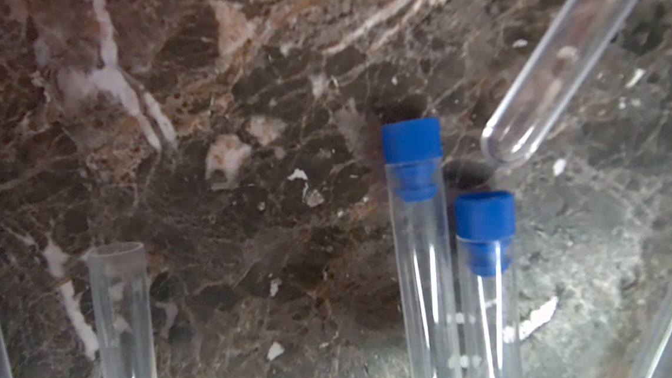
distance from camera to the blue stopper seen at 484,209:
10 cm
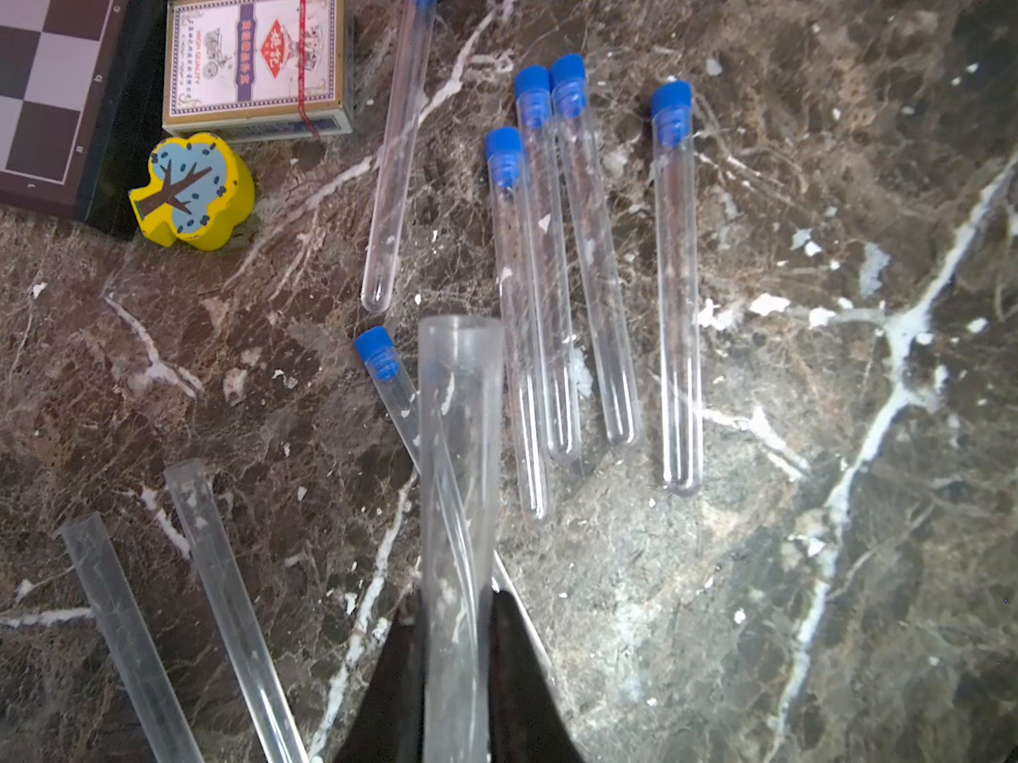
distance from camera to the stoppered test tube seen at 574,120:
20 cm
